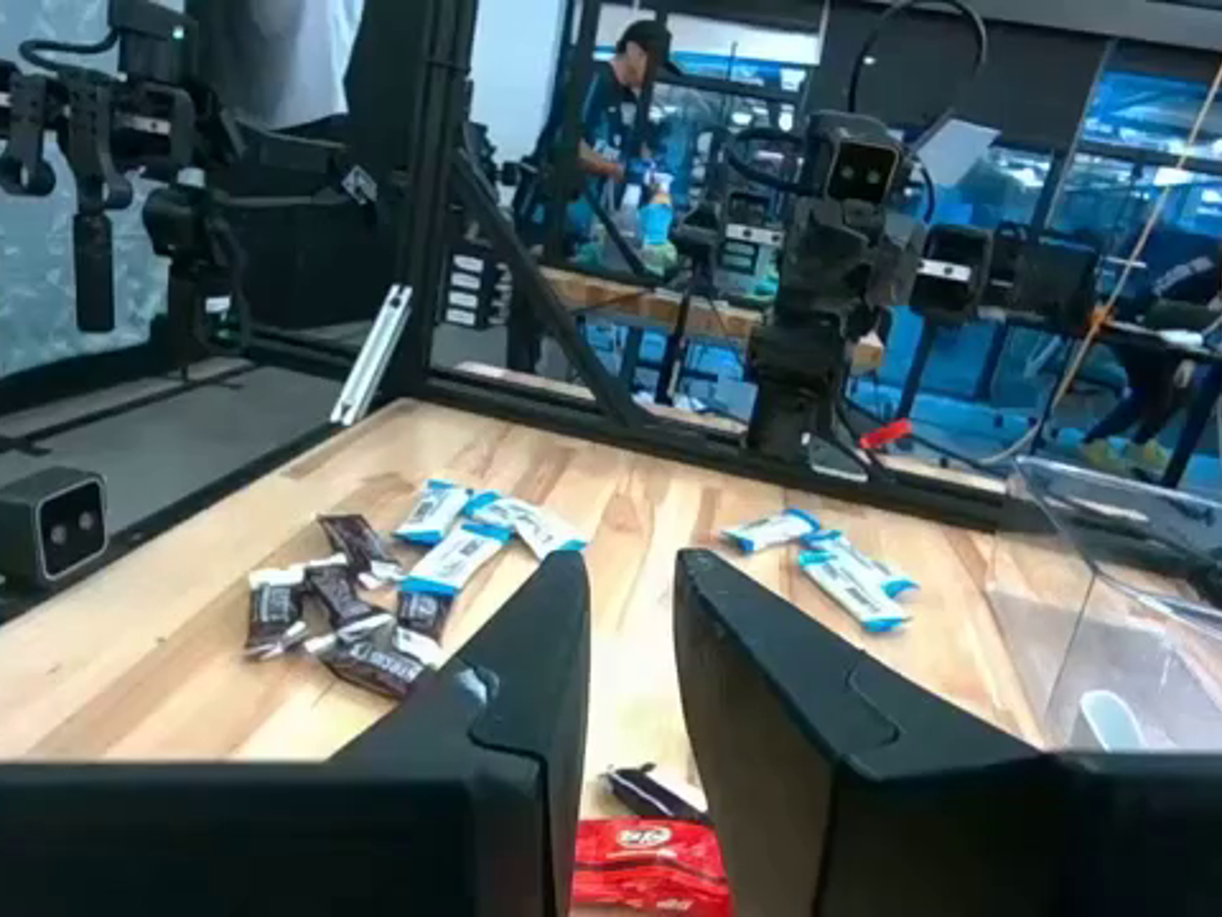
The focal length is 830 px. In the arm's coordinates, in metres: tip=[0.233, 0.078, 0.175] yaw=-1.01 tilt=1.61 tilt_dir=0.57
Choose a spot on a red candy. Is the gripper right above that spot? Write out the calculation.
Red candy: pixel (645, 862)
Where the gripper would land: below the picture
Gap right in the picture ≈ 0.044 m
Gap up in the picture ≈ 0.134 m
Picture right, in the arm's axes = (cos(yaw), sin(yaw)) = (cos(-1.01), sin(-1.01)) = (0.532, -0.847)
Picture up, in the arm's axes = (-sin(yaw), cos(yaw)) = (0.847, 0.532)
Move = gap right · picture right + gap up · picture up = 0.044 · (0.532, -0.847) + 0.134 · (0.847, 0.532) = (0.137, 0.034) m
Goal = tip + move = (0.233, 0.078) + (0.137, 0.034) = (0.370, 0.112) m
Length of the move = √(0.137² + 0.034²) = 0.141 m
Lined up (within 0.02 m)? 0.141 ≥ 0.02, so no
